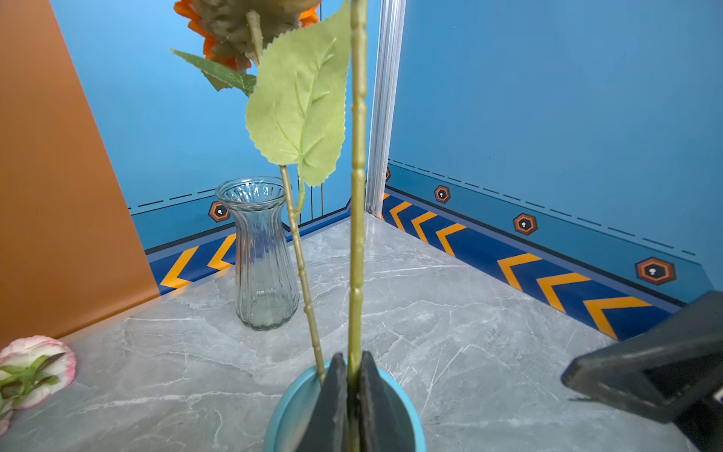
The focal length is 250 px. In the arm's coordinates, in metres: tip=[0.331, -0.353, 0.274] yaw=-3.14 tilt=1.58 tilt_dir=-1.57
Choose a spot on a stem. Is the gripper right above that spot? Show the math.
Stem: at (284, 171)
Where the gripper would land: (350, 367)
Error right in the picture ≈ -0.039 m
Error up in the picture ≈ 0.077 m
Picture right, in the arm's axes = (cos(yaw), sin(yaw)) = (cos(-3.14), sin(-3.14)) = (-1.000, -0.002)
Picture up, in the arm's axes = (-sin(yaw), cos(yaw)) = (0.002, -1.000)
Move = error right · picture right + error up · picture up = -0.039 · (-1.000, -0.002) + 0.077 · (0.002, -1.000) = (0.039, -0.077) m
Target = tip + move = (0.331, -0.353) + (0.039, -0.077) = (0.370, -0.430) m
Length of the move = √(0.039² + (-0.077)²) = 0.086 m
Lined up (within 0.02 m)? 0.086 ≥ 0.02, so no
